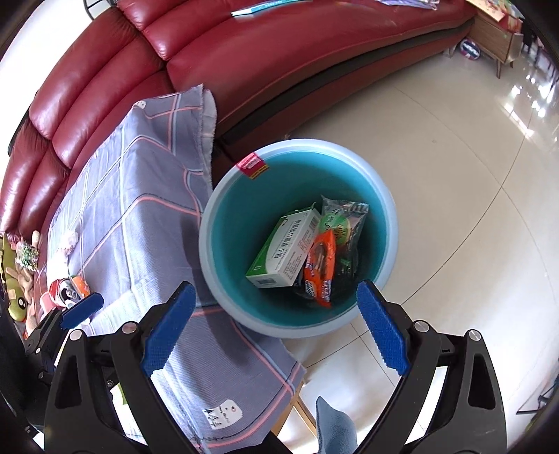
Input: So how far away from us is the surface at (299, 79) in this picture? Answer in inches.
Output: Roughly 18.4 in from the viewpoint.
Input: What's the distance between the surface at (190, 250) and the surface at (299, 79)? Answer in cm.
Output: 49.2 cm or so.
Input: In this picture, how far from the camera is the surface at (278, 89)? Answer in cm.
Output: Close to 46.8 cm.
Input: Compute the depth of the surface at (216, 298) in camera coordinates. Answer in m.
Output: Roughly 0.228 m.
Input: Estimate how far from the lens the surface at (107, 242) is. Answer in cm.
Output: About 25.3 cm from the camera.
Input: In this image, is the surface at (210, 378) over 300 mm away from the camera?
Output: no
